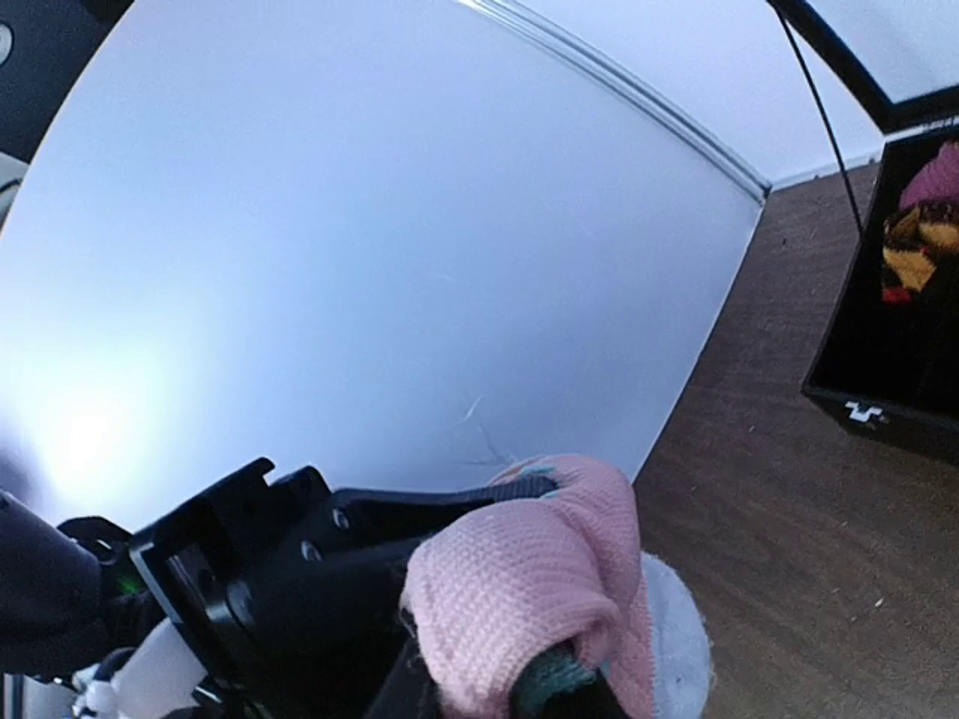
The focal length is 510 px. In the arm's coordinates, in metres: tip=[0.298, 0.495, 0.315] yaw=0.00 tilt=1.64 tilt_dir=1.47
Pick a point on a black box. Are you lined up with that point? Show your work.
Black box: pixel (884, 373)
Going straight down, the gripper lands: below the picture
Offset right in the picture ≈ 0.137 m
Offset up in the picture ≈ 0.215 m
Picture right, in the arm's axes = (cos(yaw), sin(yaw)) = (cos(0.00), sin(0.00)) = (1.000, 0.000)
Picture up, in the arm's axes = (-sin(yaw), cos(yaw)) = (0.000, 1.000)
Move = offset right × picture right + offset up × picture up = 0.137 × (1.000, 0.000) + 0.215 × (0.000, 1.000) = (0.137, 0.215) m
New position = tip + move = (0.298, 0.495) + (0.137, 0.215) = (0.435, 0.710) m
Distance to move = √(0.137² + 0.215²) = 0.255 m
Lined up (within 0.02 m)? 0.255 ≥ 0.02, so no
